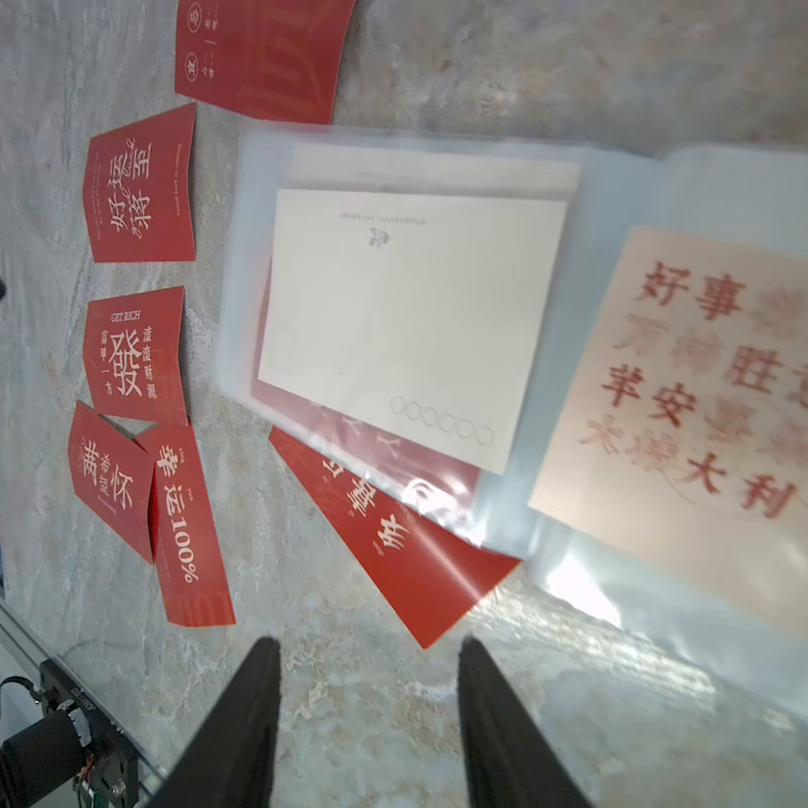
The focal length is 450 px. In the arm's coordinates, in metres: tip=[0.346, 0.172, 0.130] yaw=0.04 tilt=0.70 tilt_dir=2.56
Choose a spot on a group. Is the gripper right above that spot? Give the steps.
Group: at (184, 532)
Going straight down, the gripper lands at: (521, 527)
Offset right in the picture ≈ -0.255 m
Offset up in the picture ≈ -0.059 m
Picture right, in the arm's axes = (cos(yaw), sin(yaw)) = (cos(0.04), sin(0.04)) = (0.999, 0.040)
Picture up, in the arm's axes = (-sin(yaw), cos(yaw)) = (-0.040, 0.999)
Move = offset right × picture right + offset up × picture up = -0.255 × (0.999, 0.040) + (-0.059) × (-0.040, 0.999) = (-0.252, -0.069) m
Target = tip + move = (0.346, 0.172) + (-0.252, -0.069) = (0.094, 0.103) m
Length of the move = √((-0.252)² + (-0.069)²) = 0.261 m
Lined up (within 0.02 m)? 0.261 ≥ 0.02, so no
